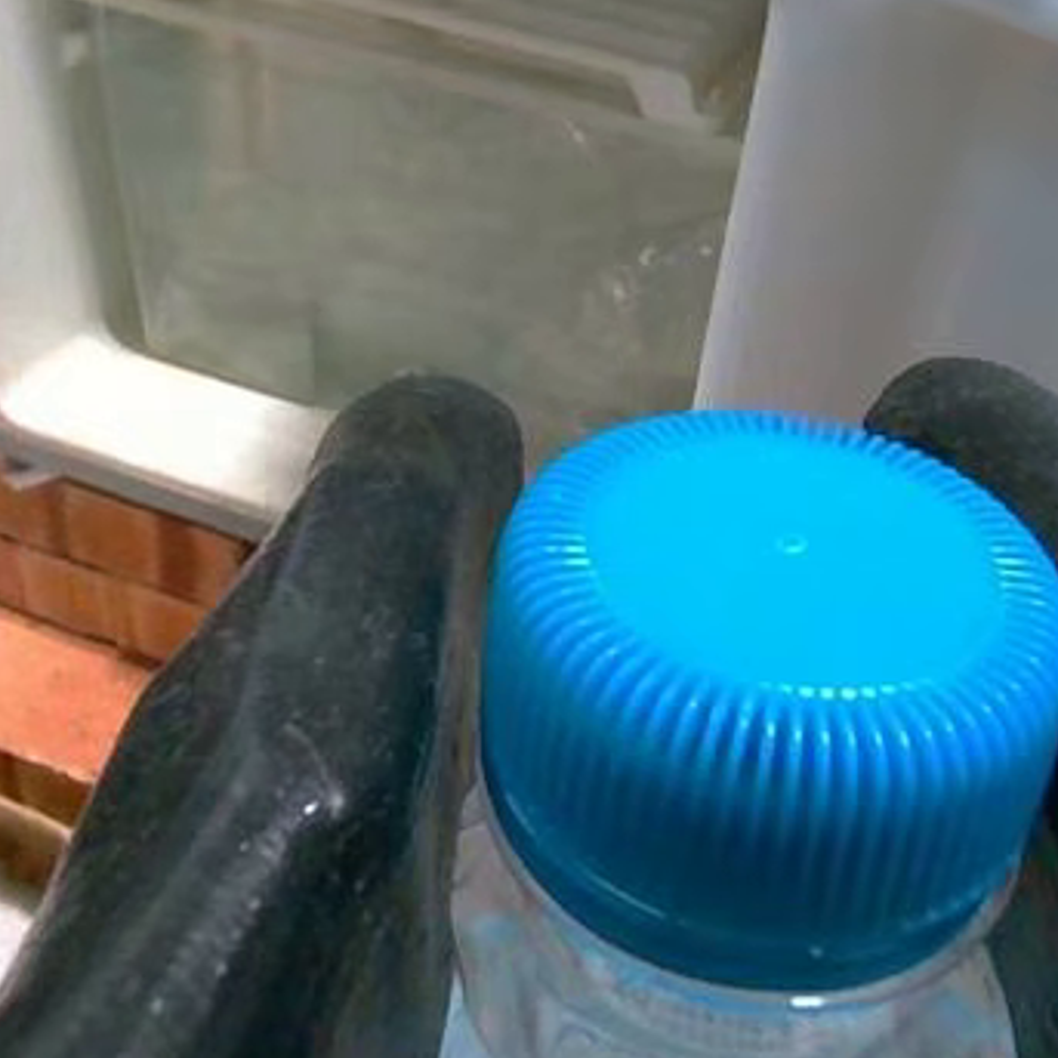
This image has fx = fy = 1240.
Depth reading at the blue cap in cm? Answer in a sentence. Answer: I'd estimate 6.0cm.
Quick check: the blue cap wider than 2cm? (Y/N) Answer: Y
